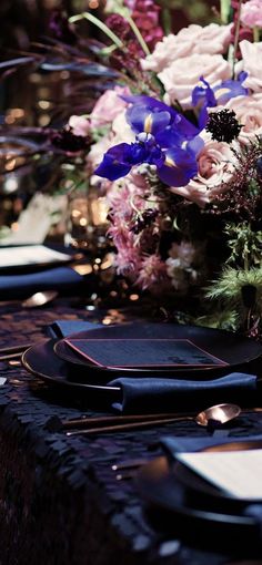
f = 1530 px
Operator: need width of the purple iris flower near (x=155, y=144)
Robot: Around 10 cm
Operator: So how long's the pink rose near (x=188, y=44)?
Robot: Around 12 cm
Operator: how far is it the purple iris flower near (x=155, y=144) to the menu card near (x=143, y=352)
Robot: Around 24 cm
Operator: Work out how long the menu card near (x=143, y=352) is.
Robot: Around 16 cm
